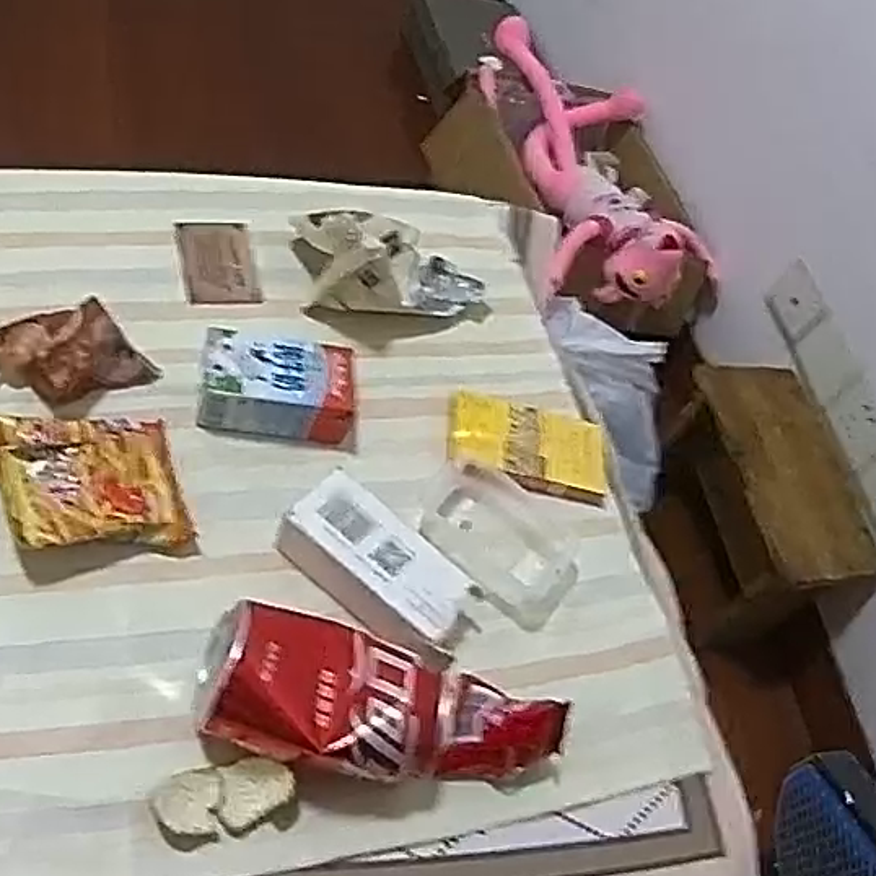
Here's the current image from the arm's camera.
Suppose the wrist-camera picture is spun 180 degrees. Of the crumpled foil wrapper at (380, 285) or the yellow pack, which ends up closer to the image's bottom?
the crumpled foil wrapper
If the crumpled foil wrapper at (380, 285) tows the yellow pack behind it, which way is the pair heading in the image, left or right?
left
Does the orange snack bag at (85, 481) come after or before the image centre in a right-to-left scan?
after
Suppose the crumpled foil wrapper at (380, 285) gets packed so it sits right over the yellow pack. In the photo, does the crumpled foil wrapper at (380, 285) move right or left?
right
